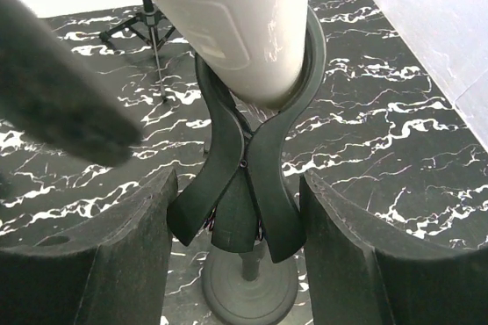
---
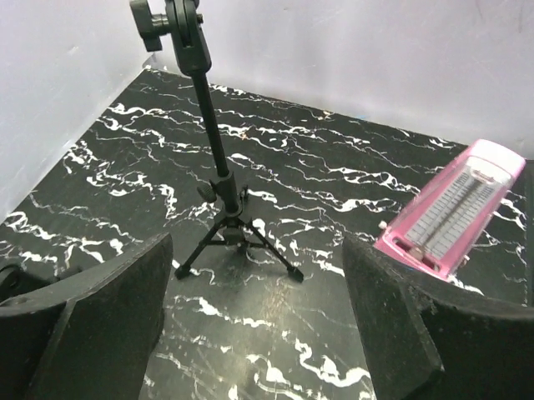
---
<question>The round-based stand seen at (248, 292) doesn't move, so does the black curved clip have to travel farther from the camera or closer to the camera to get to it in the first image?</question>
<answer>farther</answer>
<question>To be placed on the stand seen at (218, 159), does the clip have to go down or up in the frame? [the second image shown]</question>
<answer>down</answer>
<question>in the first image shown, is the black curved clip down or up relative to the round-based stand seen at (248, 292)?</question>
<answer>up</answer>
